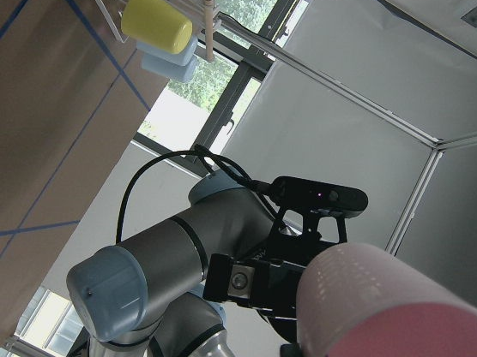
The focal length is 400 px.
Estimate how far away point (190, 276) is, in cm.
41.2
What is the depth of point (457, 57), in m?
2.88
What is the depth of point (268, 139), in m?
2.59
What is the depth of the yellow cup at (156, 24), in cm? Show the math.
Real size ≈ 6.3 cm
Edges: (147, 43), (166, 4)
Size in pixels = sqrt((166 - 147)^2 + (43 - 4)^2) = 43 px
Distance = focal length * real size / size in pixels = 400 * 6.3 / 43 = 58.6 cm
